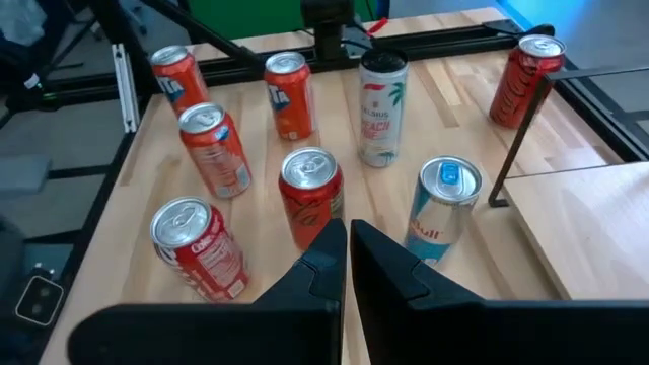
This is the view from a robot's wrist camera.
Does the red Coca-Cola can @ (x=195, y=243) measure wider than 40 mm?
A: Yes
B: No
A

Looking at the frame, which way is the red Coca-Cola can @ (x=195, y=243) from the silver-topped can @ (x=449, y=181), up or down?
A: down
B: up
A

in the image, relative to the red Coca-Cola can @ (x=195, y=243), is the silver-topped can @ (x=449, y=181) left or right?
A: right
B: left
A

